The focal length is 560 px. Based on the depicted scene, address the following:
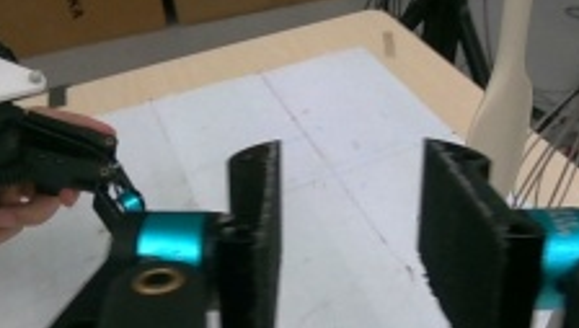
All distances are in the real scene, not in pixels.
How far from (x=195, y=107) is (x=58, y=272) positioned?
0.777ft

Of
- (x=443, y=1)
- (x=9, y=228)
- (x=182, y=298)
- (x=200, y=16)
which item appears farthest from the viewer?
(x=200, y=16)

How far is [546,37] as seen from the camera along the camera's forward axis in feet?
6.391

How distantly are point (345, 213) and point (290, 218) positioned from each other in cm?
4.7

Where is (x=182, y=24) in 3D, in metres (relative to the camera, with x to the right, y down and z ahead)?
(-0.404, -0.527, 2.125)

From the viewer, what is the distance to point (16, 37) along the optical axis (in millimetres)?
1946

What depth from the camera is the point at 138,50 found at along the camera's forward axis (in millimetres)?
2014

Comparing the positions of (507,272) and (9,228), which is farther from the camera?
(9,228)

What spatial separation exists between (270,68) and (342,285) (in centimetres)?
34.5

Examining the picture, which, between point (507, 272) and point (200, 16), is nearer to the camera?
point (507, 272)

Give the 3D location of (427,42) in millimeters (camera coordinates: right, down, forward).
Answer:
(391, -344, 1585)

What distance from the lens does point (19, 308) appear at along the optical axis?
0.426 m

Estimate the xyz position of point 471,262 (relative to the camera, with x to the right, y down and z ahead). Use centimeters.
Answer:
(2.8, 1.5, 8.5)

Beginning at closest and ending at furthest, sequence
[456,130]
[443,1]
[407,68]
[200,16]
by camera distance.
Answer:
[456,130] → [407,68] → [443,1] → [200,16]

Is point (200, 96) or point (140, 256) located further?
point (200, 96)

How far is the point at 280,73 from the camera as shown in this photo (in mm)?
655

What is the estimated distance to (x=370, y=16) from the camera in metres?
0.783

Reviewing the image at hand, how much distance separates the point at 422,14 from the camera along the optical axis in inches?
60.04

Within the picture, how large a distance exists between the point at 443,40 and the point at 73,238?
1296 mm

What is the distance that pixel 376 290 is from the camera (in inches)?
16.51

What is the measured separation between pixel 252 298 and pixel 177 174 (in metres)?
0.466

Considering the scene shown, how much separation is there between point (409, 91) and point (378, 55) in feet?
0.358

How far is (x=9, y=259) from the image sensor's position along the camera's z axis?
46.4 cm
